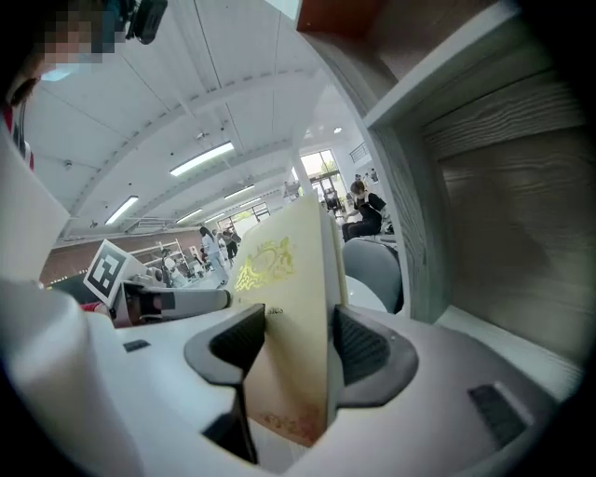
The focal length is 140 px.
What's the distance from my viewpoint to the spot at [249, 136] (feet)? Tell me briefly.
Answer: 7.9 ft.
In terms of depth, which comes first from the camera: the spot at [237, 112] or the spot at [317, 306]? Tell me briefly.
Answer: Closer: the spot at [317, 306]
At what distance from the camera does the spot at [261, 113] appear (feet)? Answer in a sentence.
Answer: That's 6.2 ft.
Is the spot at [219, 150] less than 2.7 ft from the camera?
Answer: No
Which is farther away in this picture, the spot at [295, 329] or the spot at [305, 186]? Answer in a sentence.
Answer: That's the spot at [305, 186].
